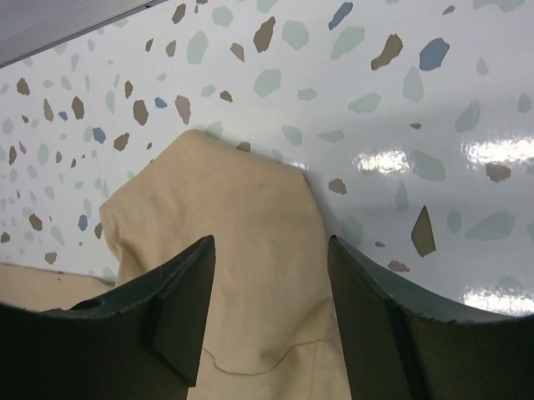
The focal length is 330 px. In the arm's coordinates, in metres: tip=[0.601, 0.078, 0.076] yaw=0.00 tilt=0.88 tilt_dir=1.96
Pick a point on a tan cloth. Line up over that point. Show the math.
Tan cloth: at (269, 328)
Spot straight below the gripper: (306, 229)
Offset right in the image ≈ -0.026 m
Offset up in the image ≈ -0.068 m
Image right, in the arm's axes = (cos(yaw), sin(yaw)) = (cos(0.00), sin(0.00)) = (1.000, 0.000)
Image up, in the arm's axes = (-sin(yaw), cos(yaw)) = (0.000, 1.000)
Move = offset right × image right + offset up × image up = -0.026 × (1.000, 0.000) + (-0.068) × (0.000, 1.000) = (-0.026, -0.068) m
Target = tip + move = (0.601, 0.078) + (-0.026, -0.068) = (0.575, 0.010) m
Length of the move = √((-0.026)² + (-0.068)²) = 0.073 m
Lined up before the move (within 0.02 m)? 0.073 ≥ 0.02, so no
